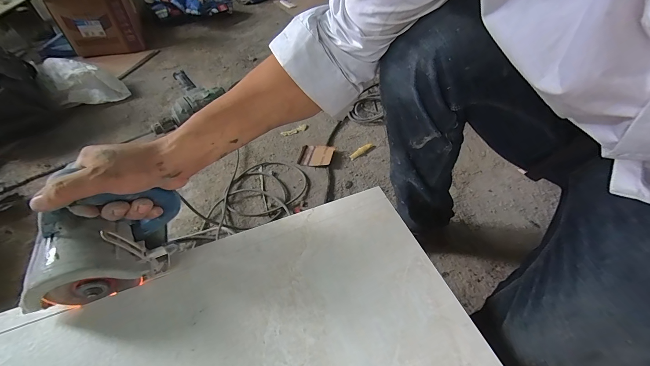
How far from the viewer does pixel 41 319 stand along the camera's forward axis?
37.9cm

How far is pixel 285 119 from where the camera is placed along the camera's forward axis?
40.2 centimetres

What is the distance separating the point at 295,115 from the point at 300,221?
0.164m

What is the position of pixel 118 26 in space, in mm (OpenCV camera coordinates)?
(-1033, -784, 1442)

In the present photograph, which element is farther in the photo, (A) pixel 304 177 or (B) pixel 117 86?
(B) pixel 117 86

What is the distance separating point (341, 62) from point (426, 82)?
0.368ft

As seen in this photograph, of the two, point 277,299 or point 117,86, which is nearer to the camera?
point 277,299

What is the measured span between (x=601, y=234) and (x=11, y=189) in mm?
1363

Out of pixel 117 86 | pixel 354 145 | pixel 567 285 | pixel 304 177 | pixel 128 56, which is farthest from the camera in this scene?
pixel 128 56

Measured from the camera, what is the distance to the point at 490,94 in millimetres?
366

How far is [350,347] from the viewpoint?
329 mm

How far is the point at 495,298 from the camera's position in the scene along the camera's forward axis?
0.396 metres

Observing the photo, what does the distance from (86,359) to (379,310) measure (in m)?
0.355

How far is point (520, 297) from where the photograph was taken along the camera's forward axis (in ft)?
1.224

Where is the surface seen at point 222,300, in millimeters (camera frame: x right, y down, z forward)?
(-135, 154, 378)

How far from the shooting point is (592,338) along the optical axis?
31.5 cm

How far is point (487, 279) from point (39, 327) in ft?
2.611

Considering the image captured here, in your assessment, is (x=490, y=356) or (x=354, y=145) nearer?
(x=490, y=356)

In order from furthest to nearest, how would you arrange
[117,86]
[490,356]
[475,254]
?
[117,86]
[475,254]
[490,356]

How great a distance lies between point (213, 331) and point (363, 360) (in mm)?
181

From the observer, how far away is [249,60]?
143.9cm

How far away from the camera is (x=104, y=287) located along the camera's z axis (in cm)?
36.8

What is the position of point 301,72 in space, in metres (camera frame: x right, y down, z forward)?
(-0.031, -0.143, 0.373)
